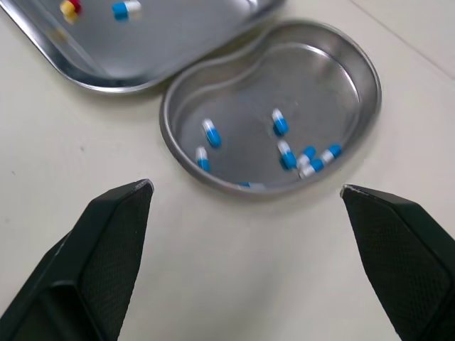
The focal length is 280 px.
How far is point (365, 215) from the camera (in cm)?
8.7
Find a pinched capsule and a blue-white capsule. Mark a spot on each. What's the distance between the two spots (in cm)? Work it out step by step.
Pinched capsule: pixel (288, 158), depth ≈ 19.8 cm
Blue-white capsule: pixel (214, 138), depth ≈ 19.4 cm
Offset across the image ≈ 5.4 cm
Depth offset = 19.8 - 19.4 = 0.4 cm
Total distance = √(offset across the image² + depth offset²) = √(5.4² + 0.4²) = 5.4 cm
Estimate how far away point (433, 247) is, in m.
0.06
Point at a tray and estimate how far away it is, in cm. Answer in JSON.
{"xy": [302, 69], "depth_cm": 23.7}
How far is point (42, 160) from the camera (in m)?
0.17
